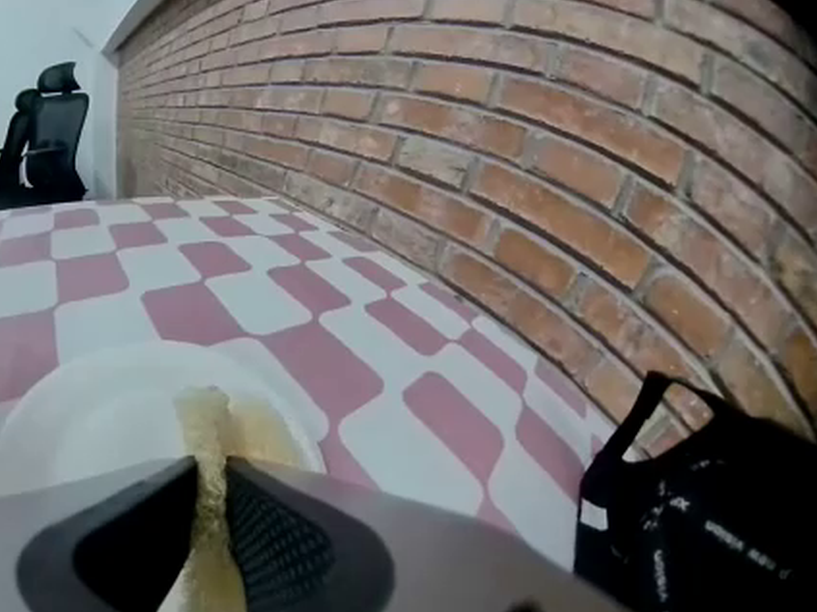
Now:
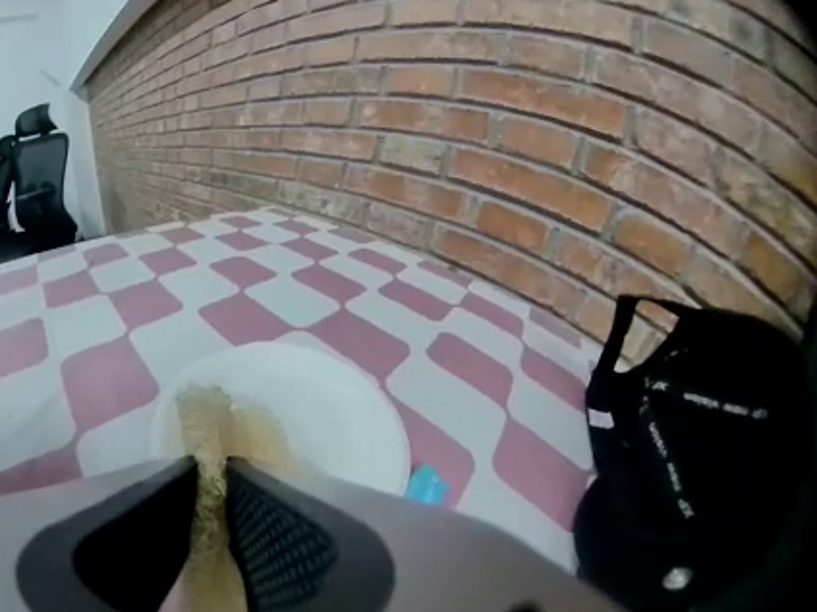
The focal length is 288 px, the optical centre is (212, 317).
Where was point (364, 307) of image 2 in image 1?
[340, 324]
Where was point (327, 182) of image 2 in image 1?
[336, 179]
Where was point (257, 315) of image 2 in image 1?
[208, 311]
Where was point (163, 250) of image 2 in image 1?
[137, 223]
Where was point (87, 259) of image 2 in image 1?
[55, 222]
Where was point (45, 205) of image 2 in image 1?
[54, 164]
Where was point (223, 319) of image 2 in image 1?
[165, 308]
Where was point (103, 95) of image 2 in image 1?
[132, 62]
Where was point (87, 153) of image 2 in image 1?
[110, 119]
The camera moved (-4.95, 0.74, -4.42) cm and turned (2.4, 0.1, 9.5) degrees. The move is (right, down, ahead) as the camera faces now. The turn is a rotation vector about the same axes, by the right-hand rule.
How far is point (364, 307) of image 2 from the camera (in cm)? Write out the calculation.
Same point in image 1: (340, 324)
Lens distortion: too large to triangulate
Depth by eye ≈ 29.7 cm
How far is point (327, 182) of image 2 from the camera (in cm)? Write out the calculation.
Same point in image 1: (336, 179)
Lens distortion: too large to triangulate
Depth by eye ≈ 54.4 cm
